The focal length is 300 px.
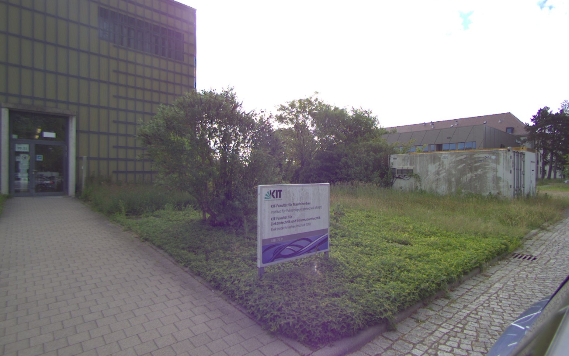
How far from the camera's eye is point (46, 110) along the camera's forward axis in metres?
12.4

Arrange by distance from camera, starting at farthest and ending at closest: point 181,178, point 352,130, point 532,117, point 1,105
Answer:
point 532,117 → point 352,130 → point 1,105 → point 181,178

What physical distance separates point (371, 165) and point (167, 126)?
569 inches

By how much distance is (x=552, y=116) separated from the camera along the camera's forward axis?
7118 cm

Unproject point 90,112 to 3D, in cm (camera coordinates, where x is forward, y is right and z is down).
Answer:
(1377, -902, -293)

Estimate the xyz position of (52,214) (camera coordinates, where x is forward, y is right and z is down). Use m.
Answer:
(8.20, -6.40, 0.96)

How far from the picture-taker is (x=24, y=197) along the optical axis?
11841 millimetres

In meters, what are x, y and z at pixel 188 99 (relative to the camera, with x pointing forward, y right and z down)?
(5.90, -1.90, -1.49)

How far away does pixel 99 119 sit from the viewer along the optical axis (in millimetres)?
14040

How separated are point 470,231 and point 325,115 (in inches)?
599

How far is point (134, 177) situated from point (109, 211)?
291 inches

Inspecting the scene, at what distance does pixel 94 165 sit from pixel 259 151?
36.5ft

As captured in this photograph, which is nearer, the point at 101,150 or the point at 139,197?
the point at 139,197

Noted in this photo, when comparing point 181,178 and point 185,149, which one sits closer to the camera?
point 185,149

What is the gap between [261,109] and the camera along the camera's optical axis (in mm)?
7460

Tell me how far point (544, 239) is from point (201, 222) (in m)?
8.09

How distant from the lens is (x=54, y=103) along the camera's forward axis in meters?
12.9

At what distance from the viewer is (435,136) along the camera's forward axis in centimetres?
5913

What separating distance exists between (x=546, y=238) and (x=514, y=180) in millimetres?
7938

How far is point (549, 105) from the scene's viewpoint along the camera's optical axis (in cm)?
7349

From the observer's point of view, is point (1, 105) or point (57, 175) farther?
point (57, 175)

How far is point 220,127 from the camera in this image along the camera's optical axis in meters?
6.59

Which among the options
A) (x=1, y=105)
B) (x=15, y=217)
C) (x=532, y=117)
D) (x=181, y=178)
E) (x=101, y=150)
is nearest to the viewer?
(x=181, y=178)
